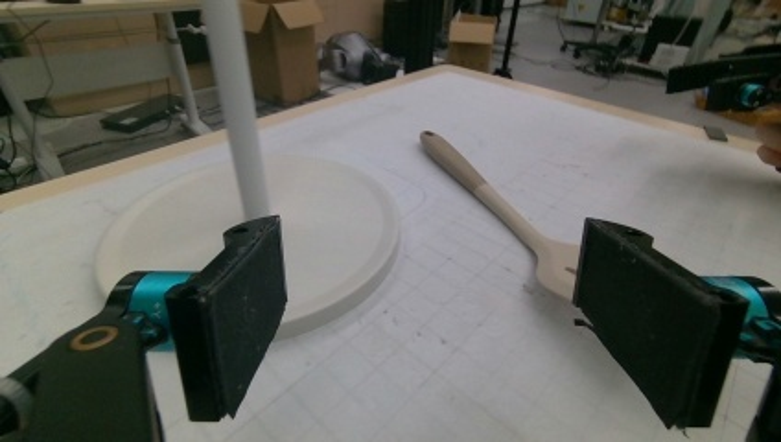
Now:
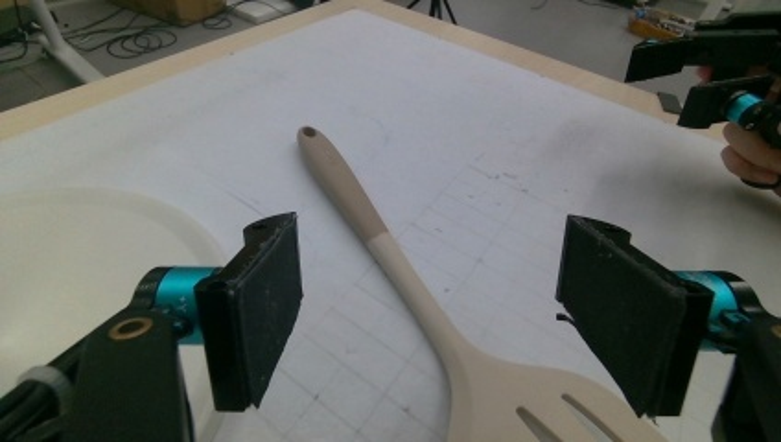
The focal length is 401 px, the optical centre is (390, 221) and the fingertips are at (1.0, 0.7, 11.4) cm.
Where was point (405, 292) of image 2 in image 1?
[502, 216]
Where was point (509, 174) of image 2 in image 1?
[573, 165]
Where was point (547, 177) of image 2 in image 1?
[605, 168]
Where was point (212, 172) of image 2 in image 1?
[365, 156]
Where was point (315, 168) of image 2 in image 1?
[434, 153]
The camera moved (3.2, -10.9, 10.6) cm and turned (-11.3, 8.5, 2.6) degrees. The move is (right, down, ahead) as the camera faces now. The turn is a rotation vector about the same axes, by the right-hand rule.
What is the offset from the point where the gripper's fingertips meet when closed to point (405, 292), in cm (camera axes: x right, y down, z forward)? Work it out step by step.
Match in image 1: (502, 216)
Lens distortion: small
Corrected for the turn = (502, 216) rotated by (11.3, -8.5, -2.6) degrees = (440, 133)
Parallax in y = 133 - 292 = -159 px
Pixels from centre = 133 - 221 = -88 px
Depth = (focal length * move down - pixels from centre * move ahead) / parallax = (401 * (-10.9) - (-88) * 10.6) / (-159) = (-4370.9 - (-932.8)) / (-159) = -3438.1 / (-159) = 21.6 cm
Right of the camera = (x - centre x) * depth / focal length = (405 - 390) * 21.6 / 401 = 0.8 cm
Down from the camera = (y - centre y) * depth / focal length = (292 - 221) * 21.6 / 401 = 3.8 cm
From the fingertips = (right, down, depth) - fingertips = (0.8, 3.8, 21.6) - (1.0, 0.7, 11.4) = (-0.2, 3.1, 10.2) cm
Would closing now pinch that exact spot? no
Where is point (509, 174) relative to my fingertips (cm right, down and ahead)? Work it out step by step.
Match in image 1: (573, 165)
Lens distortion: small
Corrected for the turn = (573, 165) rotated by (11.3, -8.5, -2.6) degrees = (508, 79)
Parallax in y = 79 - 174 = -95 px
Pixels from centre = 79 - 221 = -142 px
Depth = (focal length * move down - pixels from centre * move ahead) / parallax = (401 * (-10.9) - (-142) * 10.6) / (-95) = (-4370.9 - (-1505.2)) / (-95) = -2865.7 / (-95) = 30.2 cm
Right of the camera = (x - centre x) * depth / focal length = (509 - 390) * 30.2 / 401 = 9.0 cm
Down from the camera = (y - centre y) * depth / focal length = (174 - 221) * 30.2 / 401 = -3.5 cm
From the fingertips = (right, down, depth) - fingertips = (9.0, -3.5, 30.2) - (1.0, 0.7, 11.4) = (8.0, -4.2, 18.8) cm
Would closing now pinch that exact spot? no
